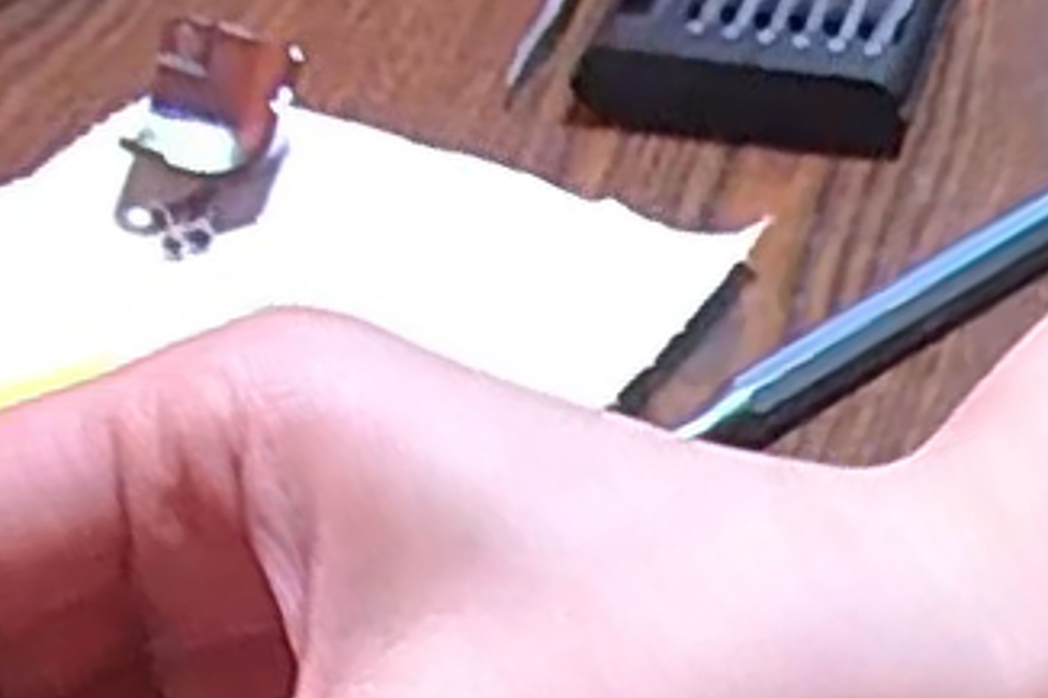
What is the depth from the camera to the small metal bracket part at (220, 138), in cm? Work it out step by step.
Edge pixels: (238, 26), (169, 258)
Real size parallel to the image plane ≈ 4.5 cm
Size in the image = sqrt((238 - 169)^2 + (258 - 26)^2) = 242 px
Focal length ≈ 1850 px
Distance from the camera = focal length * real size / size in the image = 1850 * 4.5 / 242 = 34.4 cm
